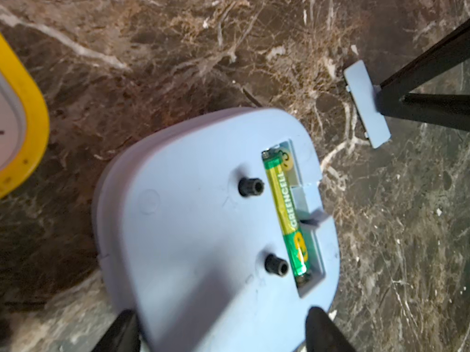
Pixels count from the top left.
[request] how far till the fingertips are even with the green-and-yellow battery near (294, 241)
In centimeters, please. Reply in plain English.
[reply] The gripper's remaining advance to be level with the green-and-yellow battery is 3.3 centimeters.
[request] If the gripper were to line up with the green-and-yellow battery, would it shift left or right? Reply in plain English.
[reply] The green-and-yellow battery is positioned to the gripper's right.
